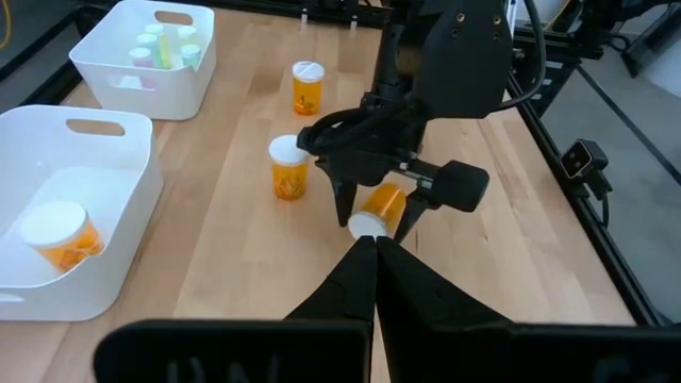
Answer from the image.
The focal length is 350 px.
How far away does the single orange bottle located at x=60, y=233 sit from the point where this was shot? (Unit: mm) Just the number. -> 266
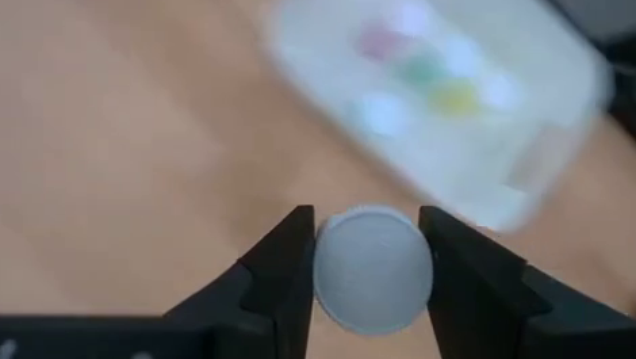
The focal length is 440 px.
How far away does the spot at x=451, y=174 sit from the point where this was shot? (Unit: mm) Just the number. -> 343
